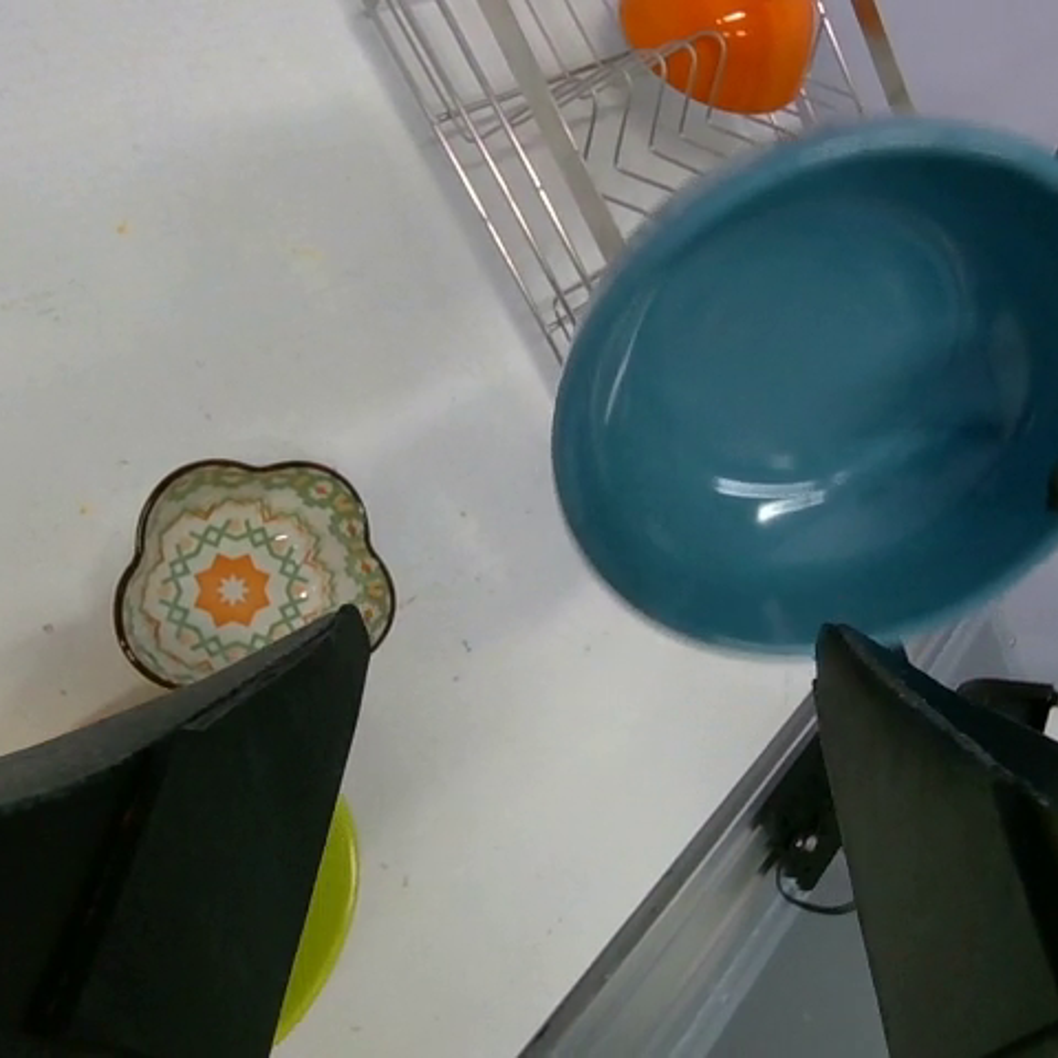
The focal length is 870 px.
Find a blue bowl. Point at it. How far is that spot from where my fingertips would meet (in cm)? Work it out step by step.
Where the fingertips would meet: pixel (588, 637), depth ≈ 14.9 cm
Blue bowl: pixel (834, 375), depth ≈ 18.9 cm
Ahead = object depth - fingertip depth = 18.9 - 14.9 = 4.0 cm
Right of the fingertips ≈ 5.2 cm
Down from the fingertips ≈ -5.3 cm
Distance = sqrt(ahead^2 + right^2 + down^2) = sqrt(4.0^2 + 5.2^2 + (-5.3)^2) = 8.4 cm
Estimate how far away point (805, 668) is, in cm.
59.2
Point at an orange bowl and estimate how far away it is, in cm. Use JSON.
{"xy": [746, 60], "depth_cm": 46.2}
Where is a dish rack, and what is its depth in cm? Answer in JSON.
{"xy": [565, 137], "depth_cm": 34.3}
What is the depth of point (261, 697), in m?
0.107
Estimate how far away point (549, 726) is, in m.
0.440
